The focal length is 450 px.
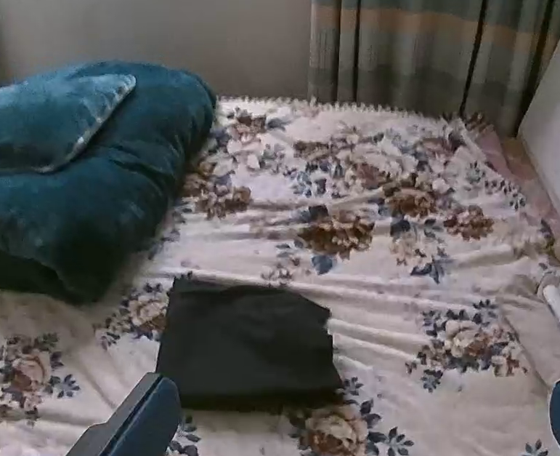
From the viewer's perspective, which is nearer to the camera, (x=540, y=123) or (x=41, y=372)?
(x=41, y=372)

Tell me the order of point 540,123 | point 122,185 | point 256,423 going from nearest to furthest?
point 256,423 < point 122,185 < point 540,123

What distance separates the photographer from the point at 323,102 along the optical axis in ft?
5.320

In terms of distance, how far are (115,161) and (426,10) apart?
3.682 feet

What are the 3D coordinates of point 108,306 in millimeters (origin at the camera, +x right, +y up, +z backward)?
(-358, -155, -867)

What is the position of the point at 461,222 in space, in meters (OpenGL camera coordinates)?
(0.433, 0.016, -1.010)

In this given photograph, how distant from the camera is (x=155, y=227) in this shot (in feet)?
3.392

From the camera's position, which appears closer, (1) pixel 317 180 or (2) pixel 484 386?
(2) pixel 484 386

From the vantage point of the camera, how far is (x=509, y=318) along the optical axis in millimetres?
773

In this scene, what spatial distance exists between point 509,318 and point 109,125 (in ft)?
3.315

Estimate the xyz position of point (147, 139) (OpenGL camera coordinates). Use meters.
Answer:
(-0.328, 0.215, -1.051)

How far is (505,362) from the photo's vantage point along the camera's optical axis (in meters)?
0.710

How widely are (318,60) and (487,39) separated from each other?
60.5 cm

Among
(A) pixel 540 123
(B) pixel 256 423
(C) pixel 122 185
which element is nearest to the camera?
(B) pixel 256 423

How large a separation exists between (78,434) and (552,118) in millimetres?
1531

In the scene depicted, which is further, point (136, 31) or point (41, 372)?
point (136, 31)

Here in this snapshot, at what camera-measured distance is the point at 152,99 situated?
1.146 metres

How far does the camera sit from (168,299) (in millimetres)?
861

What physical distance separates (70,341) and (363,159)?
87.3 cm

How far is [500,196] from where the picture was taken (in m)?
1.082

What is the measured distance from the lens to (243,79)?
1.727m

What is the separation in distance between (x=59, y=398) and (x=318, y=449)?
1.545 ft

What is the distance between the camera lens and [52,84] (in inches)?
44.25
